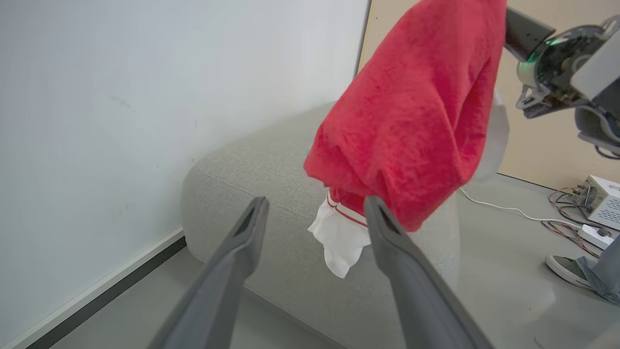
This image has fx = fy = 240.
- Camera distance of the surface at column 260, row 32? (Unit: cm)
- The depth is 69.3 centimetres.
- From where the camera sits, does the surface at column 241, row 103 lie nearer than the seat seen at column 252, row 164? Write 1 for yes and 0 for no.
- 0
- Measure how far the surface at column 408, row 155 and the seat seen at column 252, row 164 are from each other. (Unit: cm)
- Around 38.4 centimetres, point to point.
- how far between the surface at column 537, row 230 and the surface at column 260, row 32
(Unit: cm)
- Best guess: 135.6 centimetres.
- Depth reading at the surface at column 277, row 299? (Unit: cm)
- Somewhere near 46.8 centimetres.
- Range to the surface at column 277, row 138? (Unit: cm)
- It's about 56.5 centimetres away.
